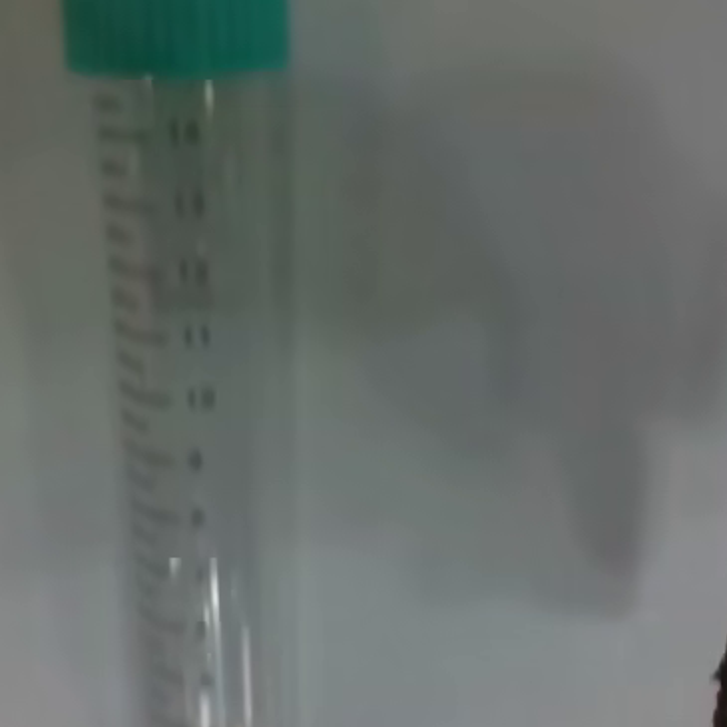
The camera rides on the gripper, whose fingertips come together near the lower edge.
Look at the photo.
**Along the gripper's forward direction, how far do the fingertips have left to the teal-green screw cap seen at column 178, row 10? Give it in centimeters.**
About 2.9 centimeters

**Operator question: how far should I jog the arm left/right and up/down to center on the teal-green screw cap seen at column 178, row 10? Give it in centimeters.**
Left by 0.8 centimeters, up by 6.4 centimeters

